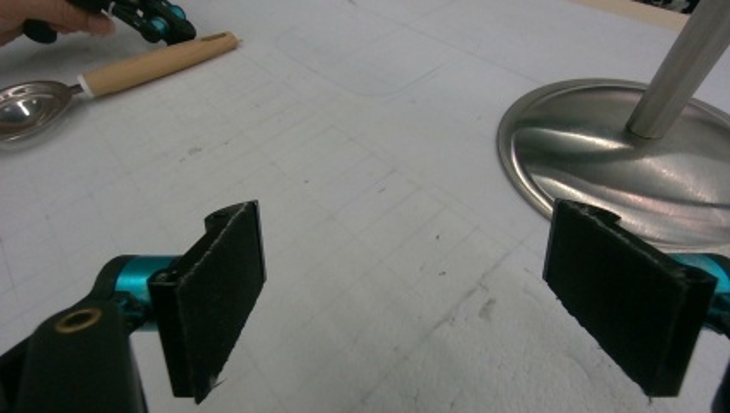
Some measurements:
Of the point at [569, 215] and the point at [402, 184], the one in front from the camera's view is the point at [569, 215].
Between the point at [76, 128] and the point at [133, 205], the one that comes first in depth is the point at [133, 205].
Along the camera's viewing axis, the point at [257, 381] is 14.8 centimetres out.
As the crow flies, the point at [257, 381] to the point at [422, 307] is 7.4 centimetres.
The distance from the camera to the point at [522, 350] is 14.8 centimetres.
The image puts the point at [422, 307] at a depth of 16.2 centimetres.
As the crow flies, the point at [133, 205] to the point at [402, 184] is 15.5 centimetres.
